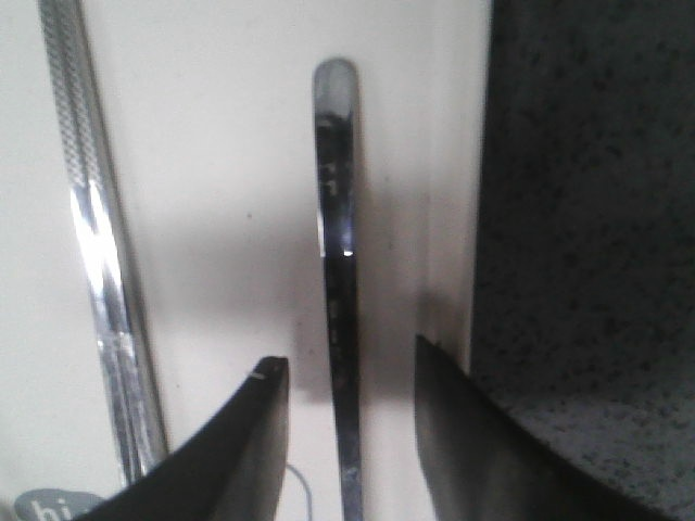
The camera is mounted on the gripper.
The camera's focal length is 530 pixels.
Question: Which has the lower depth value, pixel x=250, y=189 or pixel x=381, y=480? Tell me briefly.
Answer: Of pixel x=250, y=189 and pixel x=381, y=480, nearest the camera position is pixel x=250, y=189.

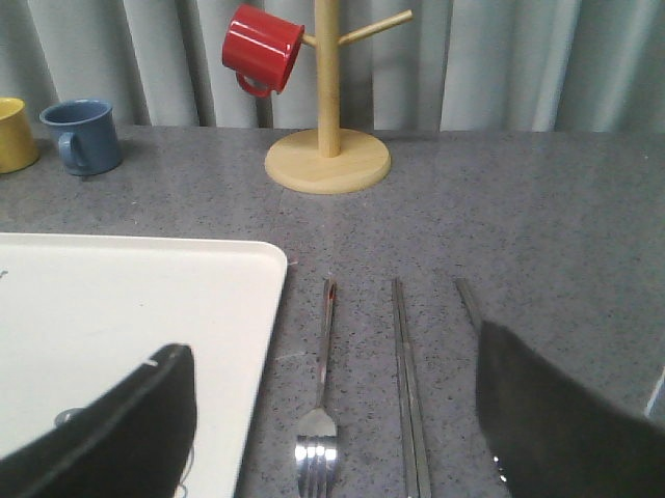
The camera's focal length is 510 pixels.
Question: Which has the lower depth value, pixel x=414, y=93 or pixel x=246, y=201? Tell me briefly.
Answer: Of pixel x=414, y=93 and pixel x=246, y=201, nearest the camera position is pixel x=246, y=201.

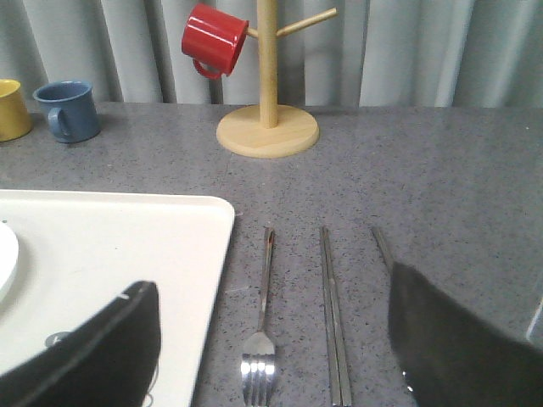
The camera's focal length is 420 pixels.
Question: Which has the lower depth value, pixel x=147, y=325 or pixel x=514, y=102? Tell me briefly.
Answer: Of pixel x=147, y=325 and pixel x=514, y=102, nearest the camera position is pixel x=147, y=325.

